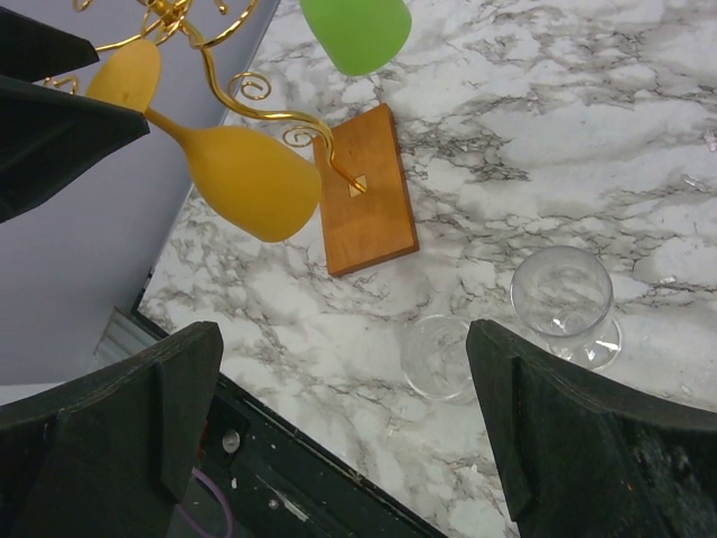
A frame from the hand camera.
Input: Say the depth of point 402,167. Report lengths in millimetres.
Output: 566 millimetres
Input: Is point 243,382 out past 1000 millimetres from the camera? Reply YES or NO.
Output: NO
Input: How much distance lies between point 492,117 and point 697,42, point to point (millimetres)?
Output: 206 millimetres
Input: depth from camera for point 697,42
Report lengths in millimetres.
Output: 438 millimetres
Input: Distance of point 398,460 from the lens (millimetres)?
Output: 478 millimetres
